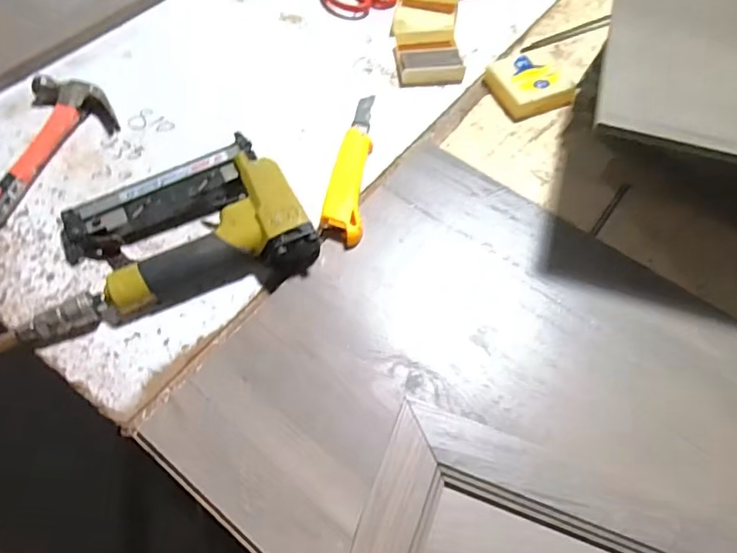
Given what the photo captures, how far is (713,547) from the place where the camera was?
0.340 m

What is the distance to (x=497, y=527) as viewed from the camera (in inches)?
13.69

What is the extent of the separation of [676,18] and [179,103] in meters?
0.469

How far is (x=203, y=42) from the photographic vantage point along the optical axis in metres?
0.610

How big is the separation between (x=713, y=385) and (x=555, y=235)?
171 mm

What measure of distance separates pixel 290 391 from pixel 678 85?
37.8 centimetres

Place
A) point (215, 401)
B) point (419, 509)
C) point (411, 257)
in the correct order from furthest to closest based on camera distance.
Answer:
point (411, 257)
point (215, 401)
point (419, 509)

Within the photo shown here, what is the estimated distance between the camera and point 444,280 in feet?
1.473

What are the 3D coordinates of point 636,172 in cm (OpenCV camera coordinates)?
(26.0, -10.1, 50.5)

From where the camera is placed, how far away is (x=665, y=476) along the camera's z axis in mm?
372

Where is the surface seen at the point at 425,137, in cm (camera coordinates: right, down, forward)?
(5.8, -14.3, 53.5)

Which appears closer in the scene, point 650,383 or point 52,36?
point 650,383

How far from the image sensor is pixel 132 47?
0.606 m

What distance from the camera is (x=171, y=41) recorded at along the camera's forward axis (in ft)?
1.998

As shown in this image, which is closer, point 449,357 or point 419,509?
point 419,509

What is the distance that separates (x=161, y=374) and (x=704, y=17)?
1.719ft

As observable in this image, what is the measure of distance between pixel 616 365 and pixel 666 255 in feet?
0.418

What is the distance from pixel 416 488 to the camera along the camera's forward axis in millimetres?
355

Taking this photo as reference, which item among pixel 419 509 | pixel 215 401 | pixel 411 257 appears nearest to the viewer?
pixel 419 509

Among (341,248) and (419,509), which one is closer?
(419,509)

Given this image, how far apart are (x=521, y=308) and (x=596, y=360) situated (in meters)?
0.071

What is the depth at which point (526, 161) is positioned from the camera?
1.720ft

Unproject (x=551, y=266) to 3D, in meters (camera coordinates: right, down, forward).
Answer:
(0.162, -0.009, 0.459)
